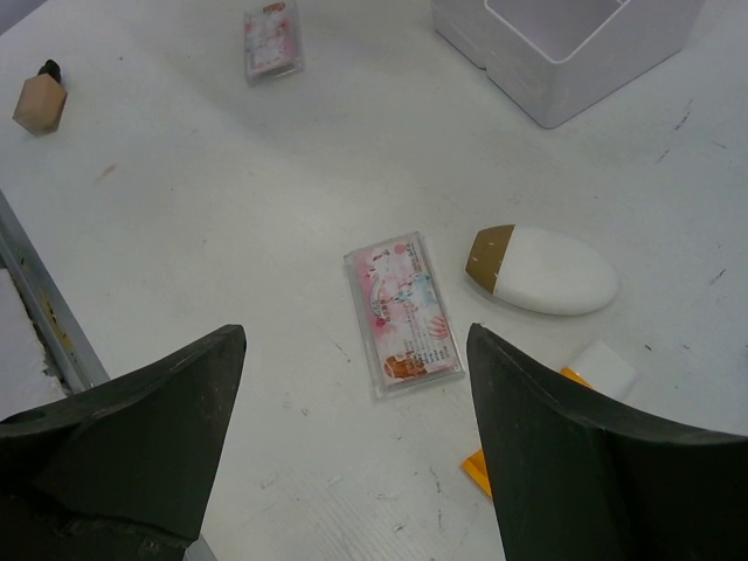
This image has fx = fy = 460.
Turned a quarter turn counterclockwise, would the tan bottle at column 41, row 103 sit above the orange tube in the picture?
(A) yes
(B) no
B
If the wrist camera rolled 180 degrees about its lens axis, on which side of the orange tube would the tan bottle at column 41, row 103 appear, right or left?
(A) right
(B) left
A
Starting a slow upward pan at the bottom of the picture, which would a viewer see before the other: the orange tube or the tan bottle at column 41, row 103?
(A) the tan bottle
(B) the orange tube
B
